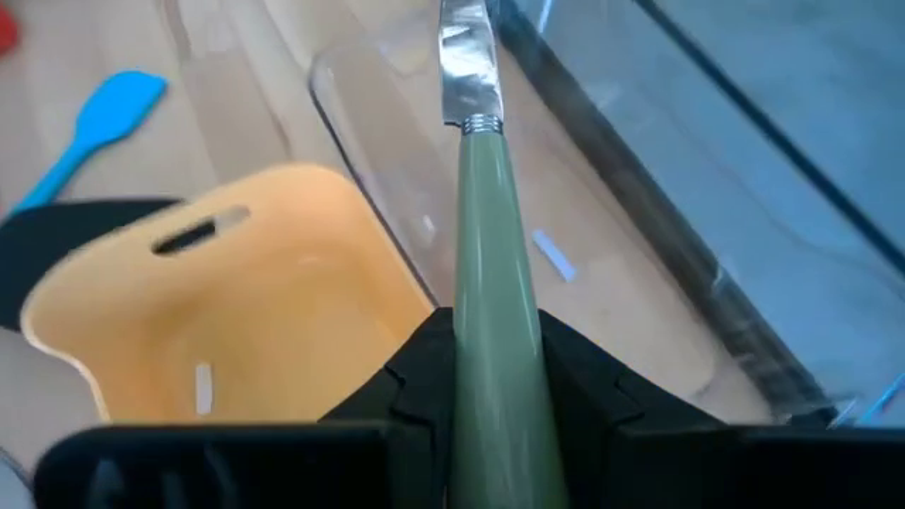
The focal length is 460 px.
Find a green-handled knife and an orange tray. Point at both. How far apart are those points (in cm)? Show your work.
Green-handled knife: pixel (506, 465), depth ≈ 7.0 cm
Orange tray: pixel (236, 330), depth ≈ 25.9 cm
Difference across the image ≈ 13.0 cm
Depth difference = 25.9 − 7.0 = 18.9 cm
Straight-line distance = √(difference across the image² + depth difference²) = √(13.0² + 18.9²) = 22.9 cm
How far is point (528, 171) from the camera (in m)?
0.32
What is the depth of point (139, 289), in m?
0.21
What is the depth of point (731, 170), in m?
0.34
